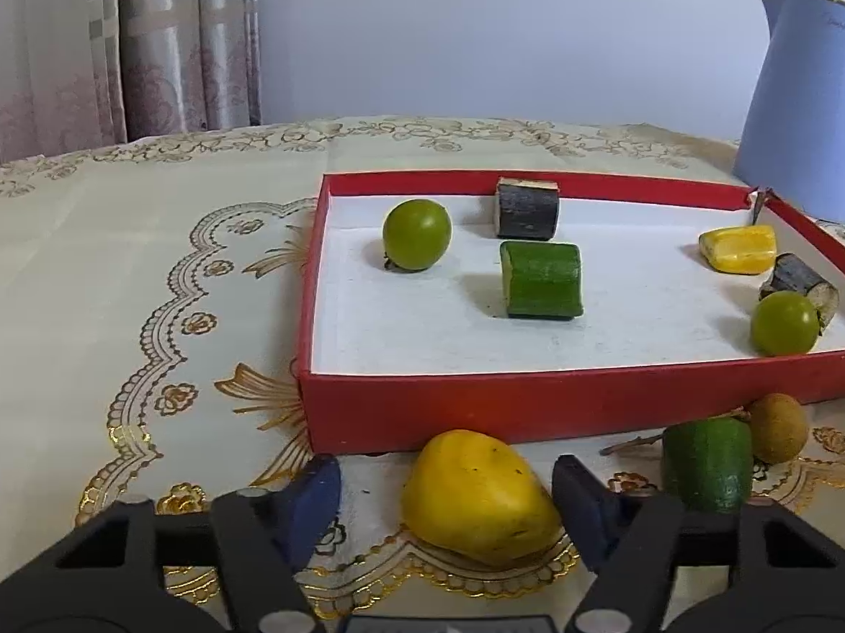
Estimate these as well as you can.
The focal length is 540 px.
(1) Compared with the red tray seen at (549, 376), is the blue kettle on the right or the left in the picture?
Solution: right
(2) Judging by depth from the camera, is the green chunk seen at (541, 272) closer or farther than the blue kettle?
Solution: closer
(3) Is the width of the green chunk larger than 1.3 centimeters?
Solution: Yes.
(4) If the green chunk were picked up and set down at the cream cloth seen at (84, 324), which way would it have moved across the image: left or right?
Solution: left
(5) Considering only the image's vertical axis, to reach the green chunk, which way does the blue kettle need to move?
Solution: down
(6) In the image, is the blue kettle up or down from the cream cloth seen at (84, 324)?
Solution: up
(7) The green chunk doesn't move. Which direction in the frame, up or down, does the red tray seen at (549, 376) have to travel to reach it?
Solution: up
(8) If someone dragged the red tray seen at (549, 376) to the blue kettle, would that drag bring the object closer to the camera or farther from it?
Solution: farther
